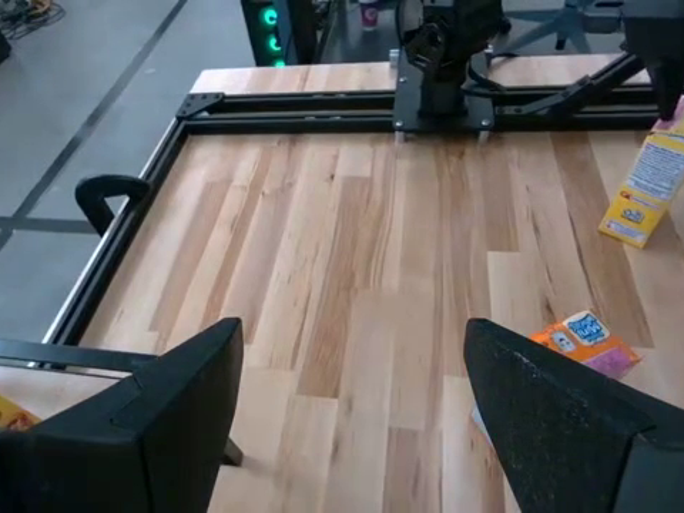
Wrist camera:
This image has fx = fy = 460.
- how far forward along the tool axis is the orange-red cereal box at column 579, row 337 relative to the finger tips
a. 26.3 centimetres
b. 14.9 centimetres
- b
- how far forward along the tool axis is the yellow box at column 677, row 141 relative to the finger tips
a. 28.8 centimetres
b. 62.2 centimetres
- a
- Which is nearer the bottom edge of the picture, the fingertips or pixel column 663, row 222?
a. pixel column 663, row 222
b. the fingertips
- b
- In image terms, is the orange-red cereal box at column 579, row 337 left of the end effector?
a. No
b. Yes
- a
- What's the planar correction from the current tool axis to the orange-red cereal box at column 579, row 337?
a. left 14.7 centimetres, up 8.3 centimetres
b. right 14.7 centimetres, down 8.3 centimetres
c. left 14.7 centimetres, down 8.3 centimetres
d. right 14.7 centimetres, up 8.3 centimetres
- b
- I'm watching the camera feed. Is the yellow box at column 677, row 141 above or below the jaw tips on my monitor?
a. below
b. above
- b
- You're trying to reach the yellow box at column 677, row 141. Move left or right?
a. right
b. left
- a
